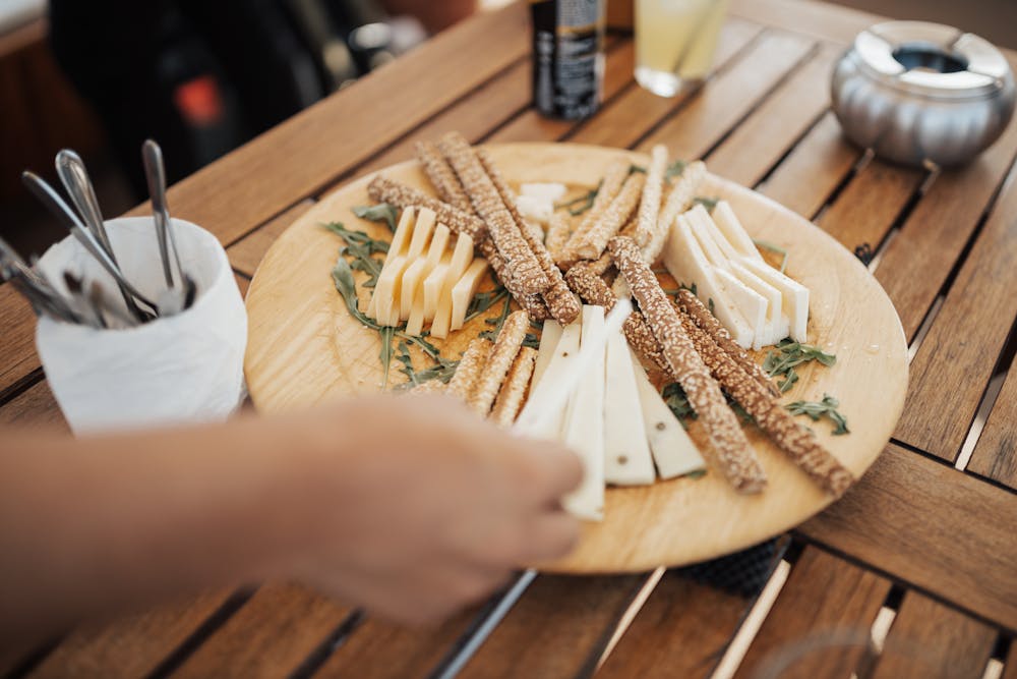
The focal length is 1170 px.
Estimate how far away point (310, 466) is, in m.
0.417
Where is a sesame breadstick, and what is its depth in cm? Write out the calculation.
Location: (690, 372)
Endpoints: (616, 237), (757, 492)
Apparent span = sqrt((757 - 616)**2 + (492 - 237)**2) = 291 px
Actual span ~ 14.4 cm
Distance from the camera = focal length * actual span / apparent span = 1170 * 14.4 / 291 = 57.9 cm
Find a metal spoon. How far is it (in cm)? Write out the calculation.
Location: (80, 233)
Endpoints: (24, 171), (157, 316)
Apparent span = sqrt((157 - 24)**2 + (316 - 171)**2) = 197 px
Actual span ~ 9.1 cm
Distance from the camera = focal length * actual span / apparent span = 1170 * 9.1 / 197 = 54.0 cm
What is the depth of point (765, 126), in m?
0.859
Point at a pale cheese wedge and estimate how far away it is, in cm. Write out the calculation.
Location: (588, 430)
Endpoints: (584, 517), (592, 305)
Apparent span = sqrt((592 - 584)**2 + (517 - 305)**2) = 212 px
Actual span ~ 9.9 cm
Distance from the camera = focal length * actual span / apparent span = 1170 * 9.9 / 212 = 54.6 cm
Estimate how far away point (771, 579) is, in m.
0.543
